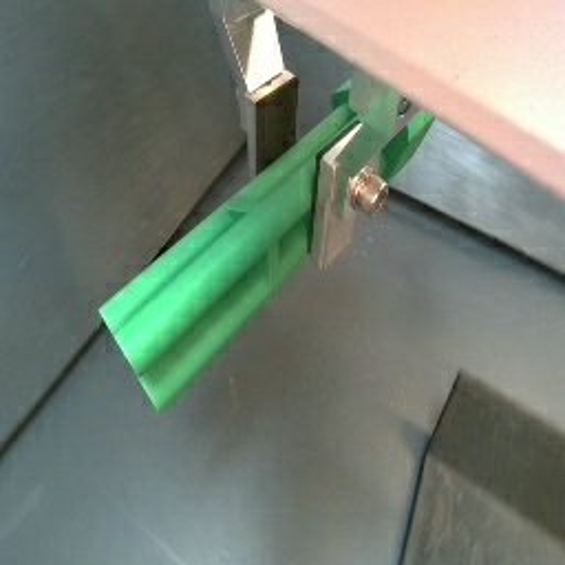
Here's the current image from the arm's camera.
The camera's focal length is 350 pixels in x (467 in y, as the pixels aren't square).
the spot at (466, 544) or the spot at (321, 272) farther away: spot at (321, 272)
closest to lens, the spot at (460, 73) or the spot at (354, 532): spot at (460, 73)
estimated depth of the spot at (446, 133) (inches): 11
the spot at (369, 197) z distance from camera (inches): 5
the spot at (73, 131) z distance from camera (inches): 9
